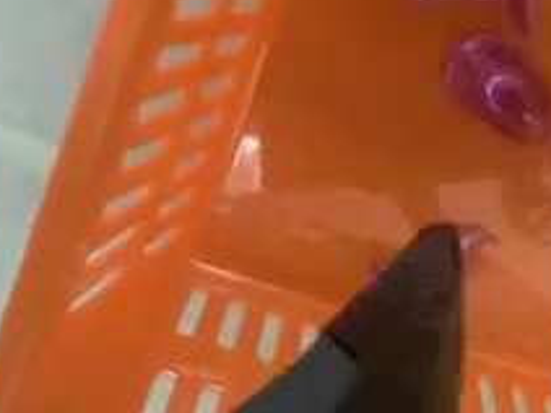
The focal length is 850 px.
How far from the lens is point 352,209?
0.16 metres

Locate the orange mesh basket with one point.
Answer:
[279, 6]

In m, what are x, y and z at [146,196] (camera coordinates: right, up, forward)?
(-0.017, 0.002, 0.126)

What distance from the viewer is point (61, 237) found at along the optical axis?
0.349 ft

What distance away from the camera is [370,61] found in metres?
0.15

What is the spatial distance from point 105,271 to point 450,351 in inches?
2.28

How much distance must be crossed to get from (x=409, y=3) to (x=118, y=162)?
62 millimetres

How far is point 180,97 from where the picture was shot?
122 mm

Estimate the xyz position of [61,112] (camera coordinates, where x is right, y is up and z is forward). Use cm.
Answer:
(-3.6, 1.7, 15.9)

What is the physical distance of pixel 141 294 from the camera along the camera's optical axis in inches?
5.51

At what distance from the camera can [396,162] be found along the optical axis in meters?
0.15

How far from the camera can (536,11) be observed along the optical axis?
14.3 cm

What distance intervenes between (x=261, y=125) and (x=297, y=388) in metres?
0.09

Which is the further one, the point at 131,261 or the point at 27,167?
the point at 27,167

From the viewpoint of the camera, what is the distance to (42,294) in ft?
0.36

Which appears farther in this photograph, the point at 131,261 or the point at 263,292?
the point at 263,292

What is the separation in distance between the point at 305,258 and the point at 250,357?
0.02m
